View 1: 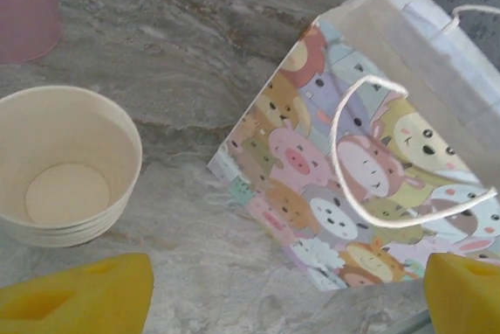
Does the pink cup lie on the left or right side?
left

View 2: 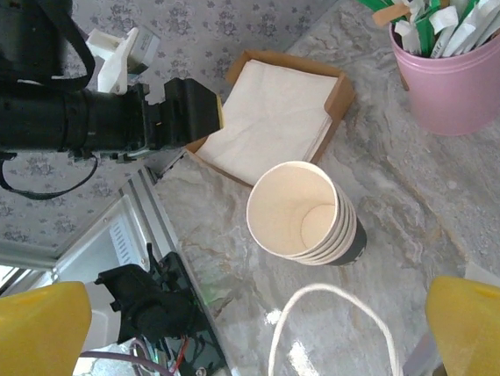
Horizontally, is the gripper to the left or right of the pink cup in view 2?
left

